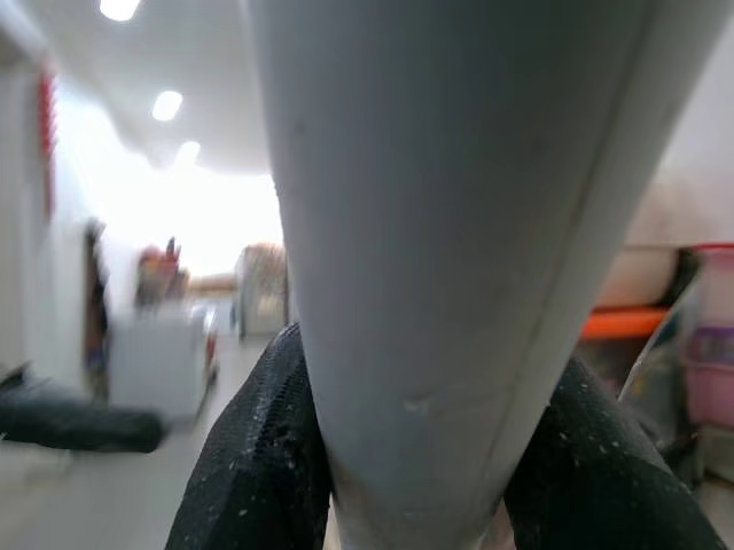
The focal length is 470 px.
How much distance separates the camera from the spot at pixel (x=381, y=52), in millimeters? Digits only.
64
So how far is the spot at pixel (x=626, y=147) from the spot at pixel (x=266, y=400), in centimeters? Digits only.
6.3
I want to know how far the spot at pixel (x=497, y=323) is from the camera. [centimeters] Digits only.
7.7
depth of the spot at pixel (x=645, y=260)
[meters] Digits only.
0.839
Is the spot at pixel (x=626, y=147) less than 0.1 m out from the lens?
yes
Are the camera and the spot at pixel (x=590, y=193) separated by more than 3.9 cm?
yes
